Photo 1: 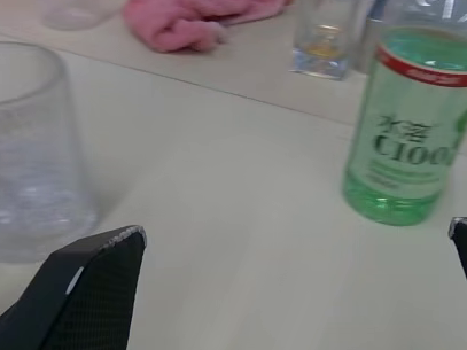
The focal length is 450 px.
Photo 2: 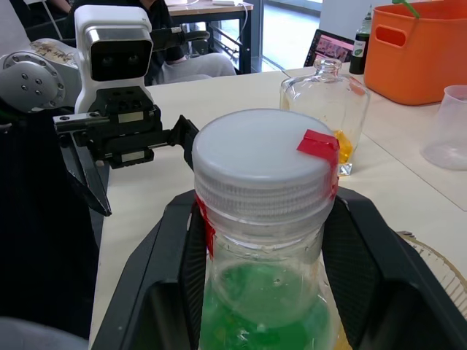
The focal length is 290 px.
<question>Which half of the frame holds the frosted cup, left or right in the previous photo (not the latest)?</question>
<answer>left</answer>
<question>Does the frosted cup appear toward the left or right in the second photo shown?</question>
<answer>right</answer>
